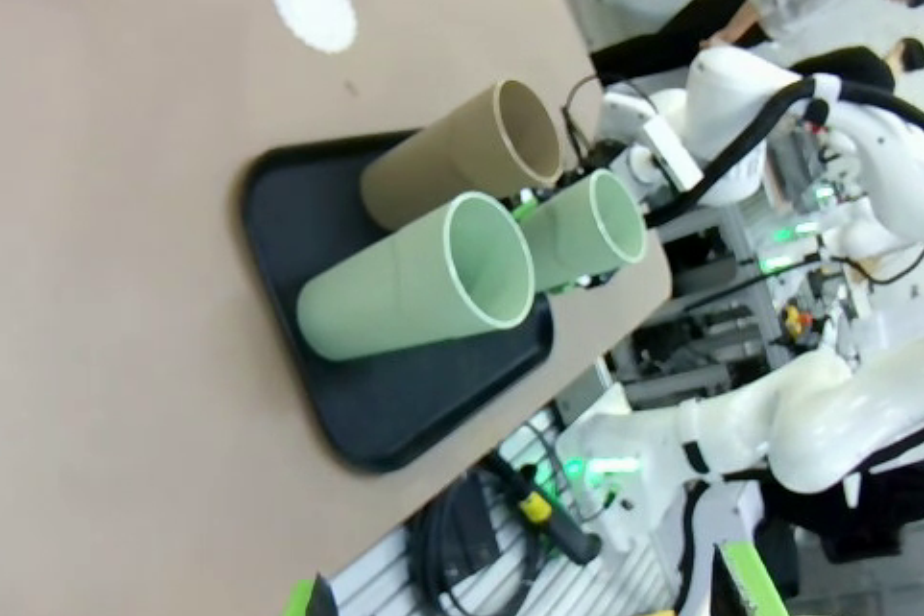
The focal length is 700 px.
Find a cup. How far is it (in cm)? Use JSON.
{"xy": [496, 144], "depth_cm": 49.6}
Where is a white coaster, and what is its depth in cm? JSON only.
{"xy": [312, 4], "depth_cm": 58.9}
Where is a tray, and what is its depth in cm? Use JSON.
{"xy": [385, 407], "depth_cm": 54.9}
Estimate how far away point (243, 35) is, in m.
0.516
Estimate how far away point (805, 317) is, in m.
2.242
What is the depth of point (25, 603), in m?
0.296
